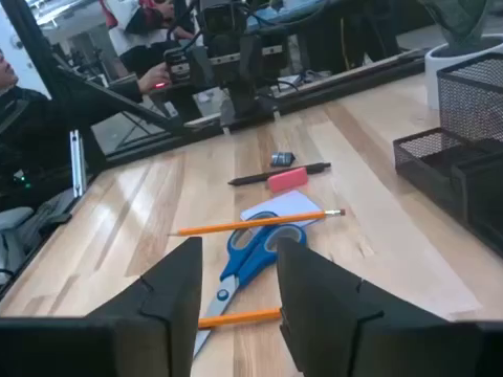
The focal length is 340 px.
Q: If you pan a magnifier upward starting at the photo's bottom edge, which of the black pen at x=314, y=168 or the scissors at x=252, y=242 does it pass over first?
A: the scissors
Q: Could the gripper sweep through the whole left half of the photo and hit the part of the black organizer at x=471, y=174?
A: no
